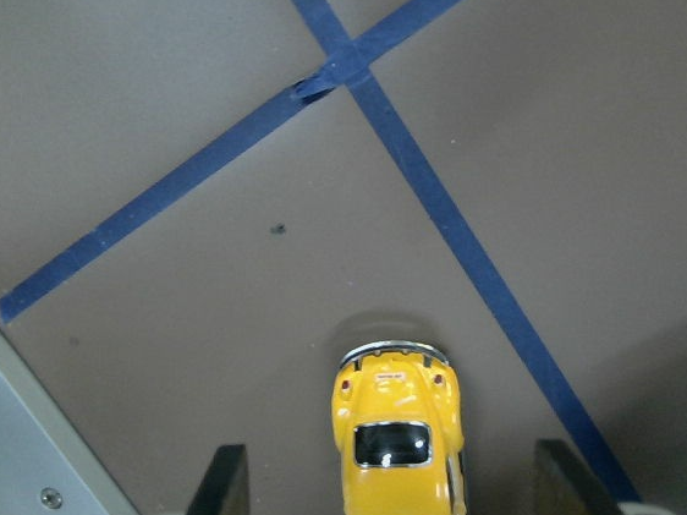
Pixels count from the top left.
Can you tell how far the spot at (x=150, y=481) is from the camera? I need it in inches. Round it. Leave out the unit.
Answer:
10
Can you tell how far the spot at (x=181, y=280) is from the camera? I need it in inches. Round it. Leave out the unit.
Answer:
9
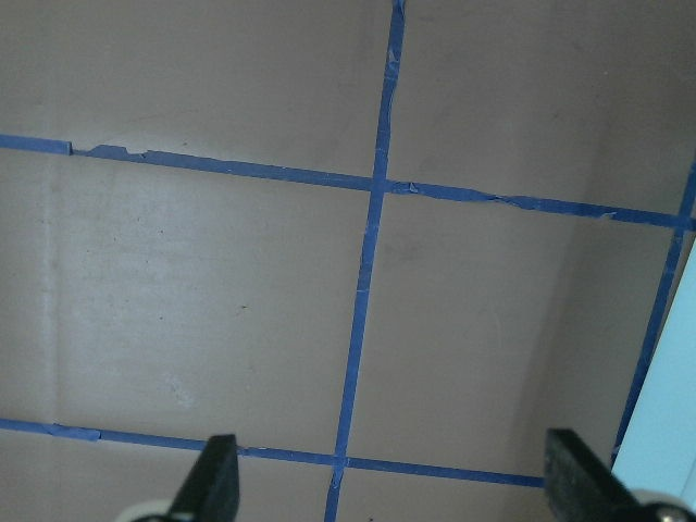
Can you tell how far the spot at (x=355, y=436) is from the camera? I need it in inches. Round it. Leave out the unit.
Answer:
17
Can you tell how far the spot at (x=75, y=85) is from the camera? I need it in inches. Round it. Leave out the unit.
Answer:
14
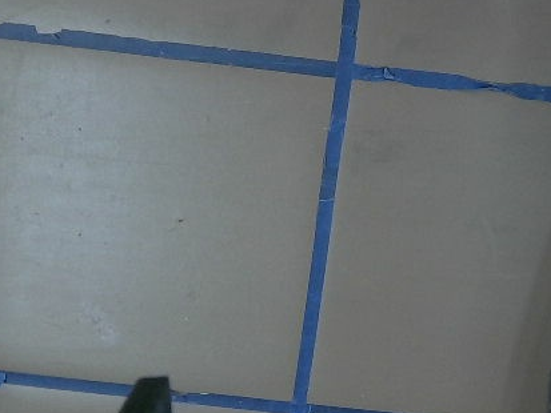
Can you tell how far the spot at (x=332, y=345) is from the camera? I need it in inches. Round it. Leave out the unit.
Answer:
17
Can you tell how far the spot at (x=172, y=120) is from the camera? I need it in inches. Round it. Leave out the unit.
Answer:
15
